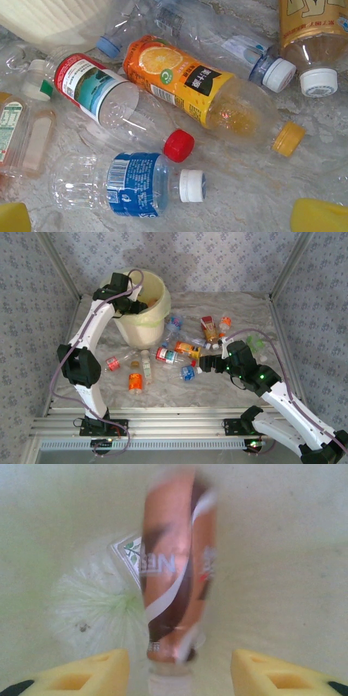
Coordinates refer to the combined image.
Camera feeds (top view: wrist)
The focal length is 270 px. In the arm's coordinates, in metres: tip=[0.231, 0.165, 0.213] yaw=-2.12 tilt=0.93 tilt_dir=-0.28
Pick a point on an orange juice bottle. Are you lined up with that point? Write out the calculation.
Orange juice bottle: pixel (191, 85)
Spot straight below the gripper: (226, 228)
Error right in the image ~ -0.012 m
Error up in the image ~ 0.131 m
Image right, in the arm's axes = (cos(yaw), sin(yaw)) = (cos(-2.12), sin(-2.12)) = (-0.522, -0.853)
Image up, in the arm's axes = (-sin(yaw), cos(yaw)) = (0.853, -0.522)
Move = error right * image right + error up * image up = -0.012 * (-0.522, -0.853) + 0.131 * (0.853, -0.522) = (0.118, -0.058) m
Goal = tip + move = (0.231, 0.165) + (0.118, -0.058) = (0.349, 0.107) m
Length of the move = sqrt(0.118**2 + (-0.058)**2) = 0.131 m
Lined up (within 0.02 m)? 0.131 >= 0.02, so no
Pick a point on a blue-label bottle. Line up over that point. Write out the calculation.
Blue-label bottle: pixel (140, 184)
Spot straight below the gripper: (226, 228)
Error right in the image ~ -0.066 m
Error up in the image ~ 0.037 m
Image right, in the arm's axes = (cos(yaw), sin(yaw)) = (cos(-2.12), sin(-2.12)) = (-0.522, -0.853)
Image up, in the arm's axes = (-sin(yaw), cos(yaw)) = (0.853, -0.522)
Move = error right * image right + error up * image up = -0.066 * (-0.522, -0.853) + 0.037 * (0.853, -0.522) = (0.066, 0.037) m
Goal = tip + move = (0.231, 0.165) + (0.066, 0.037) = (0.297, 0.202) m
Length of the move = sqrt(0.066**2 + 0.037**2) = 0.076 m
Lined up before the move (within 0.02 m)? 0.076 >= 0.02, so no
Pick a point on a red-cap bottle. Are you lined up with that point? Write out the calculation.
Red-cap bottle: pixel (102, 92)
Spot straight below the gripper: (226, 228)
Error right in the image ~ -0.110 m
Error up in the image ~ 0.139 m
Image right, in the arm's axes = (cos(yaw), sin(yaw)) = (cos(-2.12), sin(-2.12)) = (-0.522, -0.853)
Image up, in the arm's axes = (-sin(yaw), cos(yaw)) = (0.853, -0.522)
Move = error right * image right + error up * image up = -0.110 * (-0.522, -0.853) + 0.139 * (0.853, -0.522) = (0.176, 0.021) m
Goal = tip + move = (0.231, 0.165) + (0.176, 0.021) = (0.407, 0.186) m
Length of the move = sqrt(0.176**2 + 0.021**2) = 0.177 m
Lined up (within 0.02 m)? 0.177 >= 0.02, so no
